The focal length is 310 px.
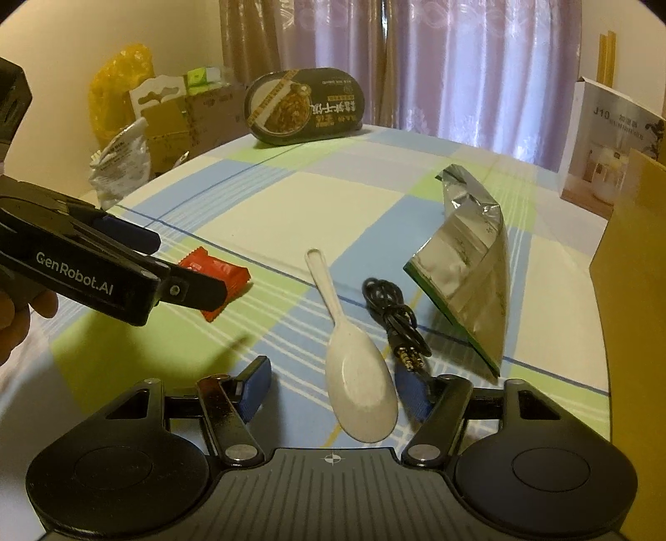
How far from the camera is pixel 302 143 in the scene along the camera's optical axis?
47.9cm

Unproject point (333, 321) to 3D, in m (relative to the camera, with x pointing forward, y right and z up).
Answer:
(0.194, 0.001, -0.020)

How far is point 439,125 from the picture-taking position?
1.221 metres

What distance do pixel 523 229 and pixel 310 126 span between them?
1.198 feet

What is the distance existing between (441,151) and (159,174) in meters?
1.057

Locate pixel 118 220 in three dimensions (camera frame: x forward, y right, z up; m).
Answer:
(0.181, -0.152, 0.048)

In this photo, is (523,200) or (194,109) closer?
(523,200)

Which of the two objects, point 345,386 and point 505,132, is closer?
point 345,386

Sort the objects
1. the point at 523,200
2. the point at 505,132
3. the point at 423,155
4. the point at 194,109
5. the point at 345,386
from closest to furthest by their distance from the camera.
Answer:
the point at 345,386 < the point at 523,200 < the point at 423,155 < the point at 194,109 < the point at 505,132

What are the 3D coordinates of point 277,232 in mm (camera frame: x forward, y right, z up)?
(276, -49, 51)

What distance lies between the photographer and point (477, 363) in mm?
166

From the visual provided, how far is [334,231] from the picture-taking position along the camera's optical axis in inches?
10.76

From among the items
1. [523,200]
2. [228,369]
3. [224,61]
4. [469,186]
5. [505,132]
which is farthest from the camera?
[224,61]

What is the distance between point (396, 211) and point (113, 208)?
0.373 metres

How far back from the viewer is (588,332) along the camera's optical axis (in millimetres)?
174

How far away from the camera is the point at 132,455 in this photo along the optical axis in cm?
4.6

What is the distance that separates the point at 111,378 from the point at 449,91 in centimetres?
145.7

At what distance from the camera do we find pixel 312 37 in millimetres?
1138

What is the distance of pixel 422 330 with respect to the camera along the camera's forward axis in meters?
0.187

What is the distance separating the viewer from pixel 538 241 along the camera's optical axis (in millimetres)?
260

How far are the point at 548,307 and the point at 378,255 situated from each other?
14.2 cm

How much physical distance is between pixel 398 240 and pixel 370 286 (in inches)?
2.89

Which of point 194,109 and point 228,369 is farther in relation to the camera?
point 194,109
